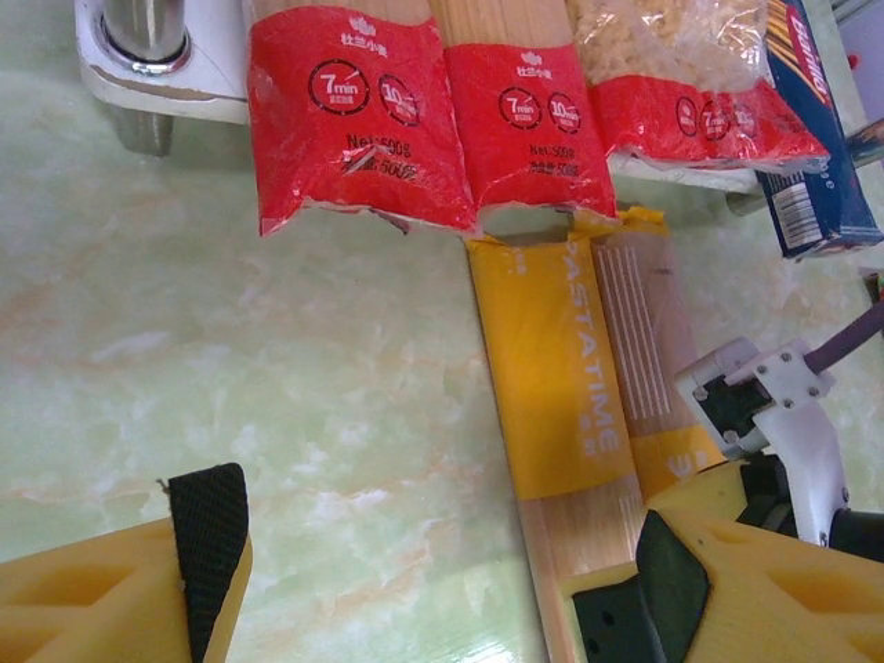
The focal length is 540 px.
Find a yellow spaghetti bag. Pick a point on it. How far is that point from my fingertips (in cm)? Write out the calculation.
Where the fingertips would meet: pixel (448, 500), depth ≈ 9.5 cm
Yellow spaghetti bag: pixel (560, 408), depth ≈ 29.0 cm
Ahead = object depth - fingertip depth = 29.0 - 9.5 = 19.5 cm
Right of the fingertips ≈ 6.2 cm
Down from the fingertips ≈ 1.1 cm
Total distance = sqrt(ahead^2 + right^2 + down^2) = sqrt(19.5^2 + 6.2^2 + 1.1^2) = 20.5 cm
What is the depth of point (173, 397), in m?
0.228
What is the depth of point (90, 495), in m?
0.206
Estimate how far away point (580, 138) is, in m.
0.253
